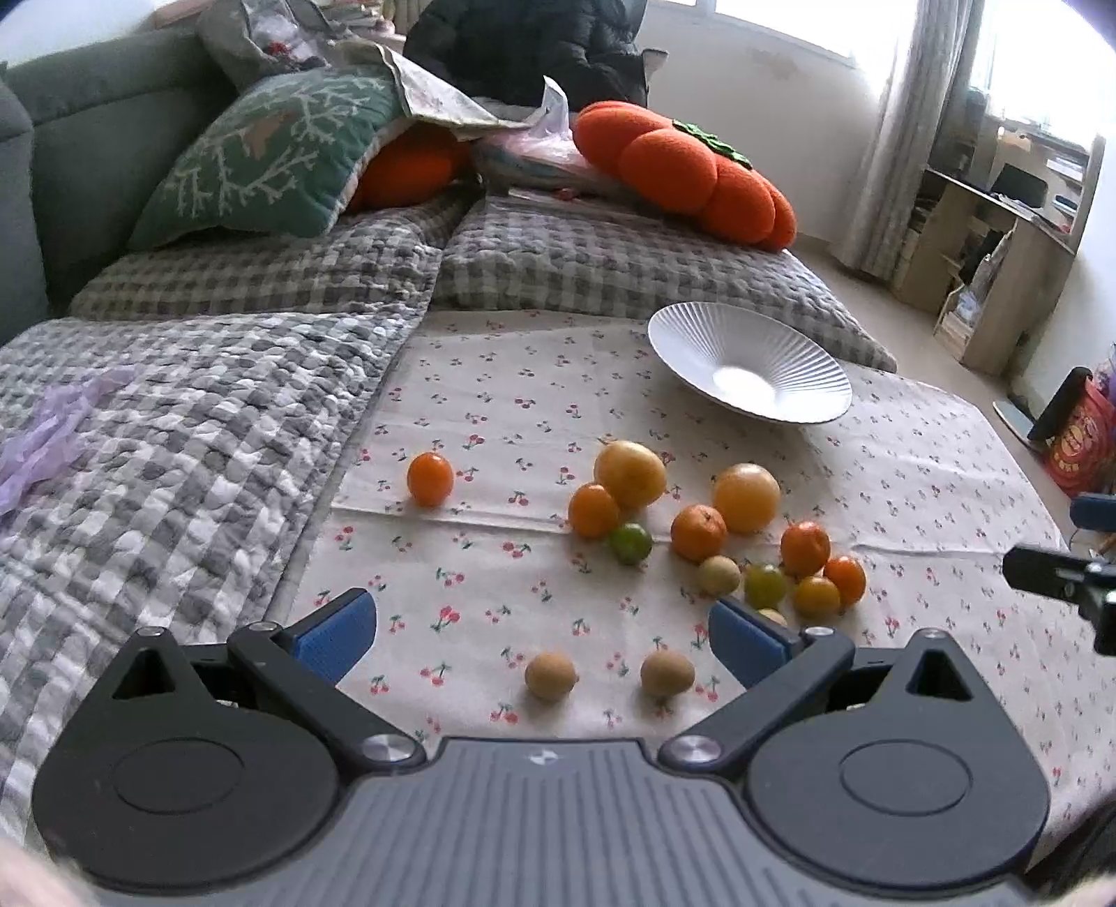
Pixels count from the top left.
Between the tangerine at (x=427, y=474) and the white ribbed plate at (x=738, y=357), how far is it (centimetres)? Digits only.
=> 36.0
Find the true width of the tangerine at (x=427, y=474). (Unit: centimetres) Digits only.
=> 3.1
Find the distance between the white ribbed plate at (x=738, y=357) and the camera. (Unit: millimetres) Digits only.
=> 518
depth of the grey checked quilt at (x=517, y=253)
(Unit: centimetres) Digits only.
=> 53.7
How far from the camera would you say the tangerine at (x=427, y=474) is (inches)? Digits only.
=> 13.3
